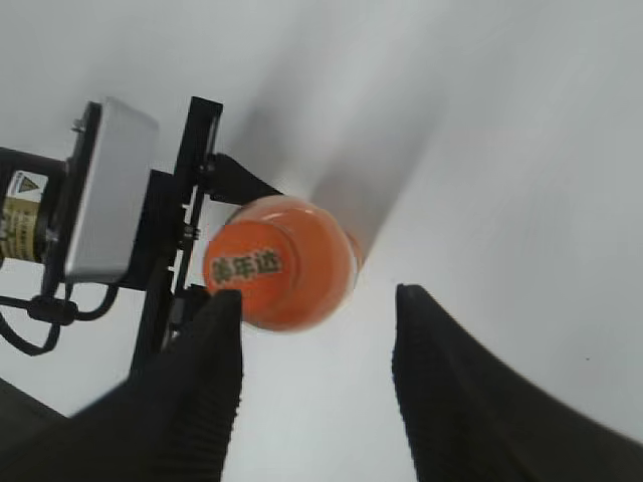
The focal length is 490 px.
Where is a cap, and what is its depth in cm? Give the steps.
Location: (257, 265)
Edge pixels: (215, 237), (288, 292)
Size in pixels = sqrt((288 - 215)^2 + (292 - 237)^2) = 91 px
True size: about 2.9 cm
Distance = focal length * true size / size in pixels = 490 * 2.9 / 91 = 15.6 cm
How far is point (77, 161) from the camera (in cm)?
18.9
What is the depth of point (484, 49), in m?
0.384
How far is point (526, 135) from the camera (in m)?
0.378
